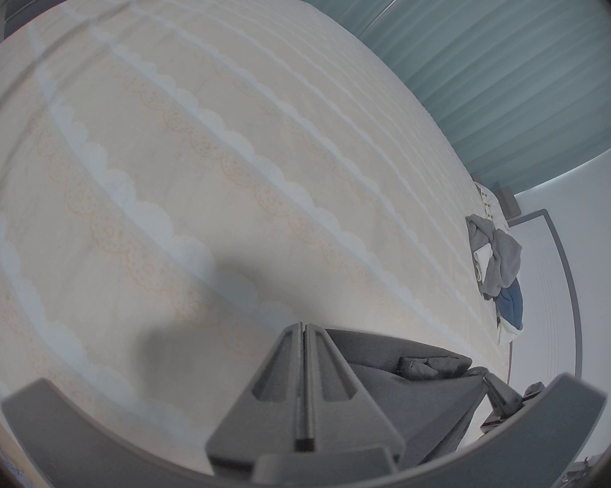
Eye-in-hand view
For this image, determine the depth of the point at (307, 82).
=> 188 mm
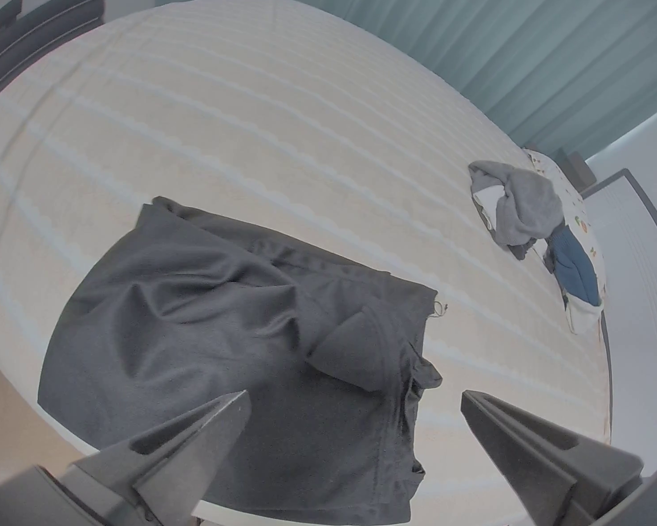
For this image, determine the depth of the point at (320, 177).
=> 270 mm
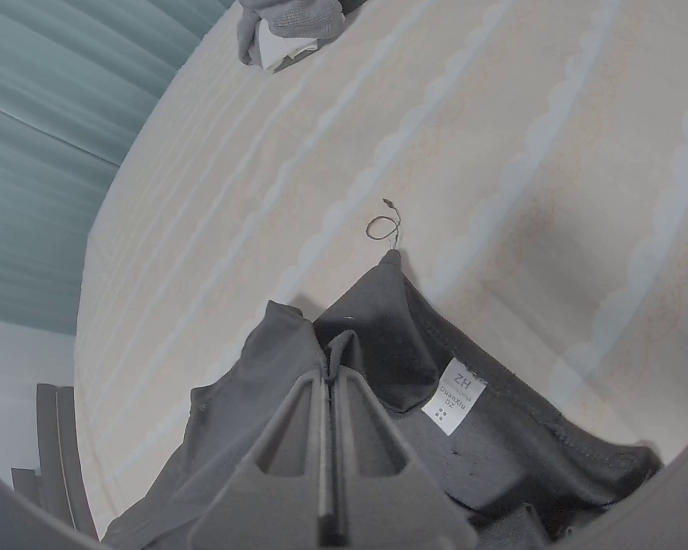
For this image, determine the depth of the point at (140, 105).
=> 951 mm
